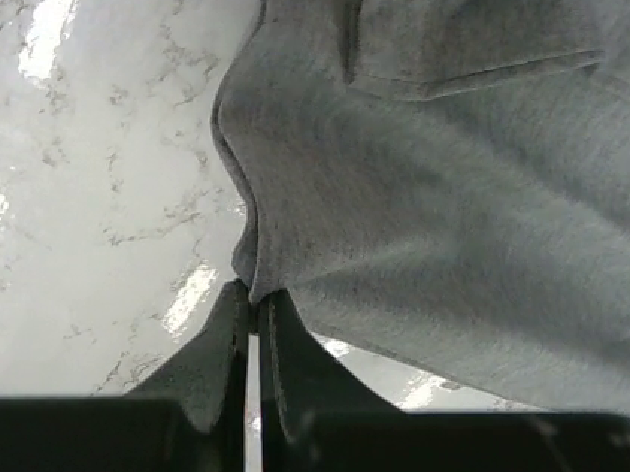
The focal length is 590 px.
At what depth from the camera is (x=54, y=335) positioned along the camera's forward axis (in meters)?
0.240

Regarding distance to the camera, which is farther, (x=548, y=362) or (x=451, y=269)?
(x=548, y=362)

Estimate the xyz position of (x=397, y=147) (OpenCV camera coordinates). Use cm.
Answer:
(2.6, -2.8, 18.7)

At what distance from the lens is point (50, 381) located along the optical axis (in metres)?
0.259

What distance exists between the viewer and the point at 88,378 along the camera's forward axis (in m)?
0.260

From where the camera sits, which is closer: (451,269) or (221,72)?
(221,72)

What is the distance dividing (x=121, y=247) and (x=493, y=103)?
0.140 m

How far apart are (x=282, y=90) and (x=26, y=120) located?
0.083m

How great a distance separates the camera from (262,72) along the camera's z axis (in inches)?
6.69

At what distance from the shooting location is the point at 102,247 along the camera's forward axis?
0.701 feet

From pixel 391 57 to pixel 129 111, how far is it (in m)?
0.083

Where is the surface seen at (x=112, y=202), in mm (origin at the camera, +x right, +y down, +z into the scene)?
(-72, -12, 202)

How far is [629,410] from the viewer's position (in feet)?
0.954

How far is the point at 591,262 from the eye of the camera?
0.795 feet

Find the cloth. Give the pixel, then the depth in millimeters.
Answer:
[478,160], 201 millimeters

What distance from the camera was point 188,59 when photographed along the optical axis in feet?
0.567

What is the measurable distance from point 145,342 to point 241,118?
123 mm

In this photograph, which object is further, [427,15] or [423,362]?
[423,362]
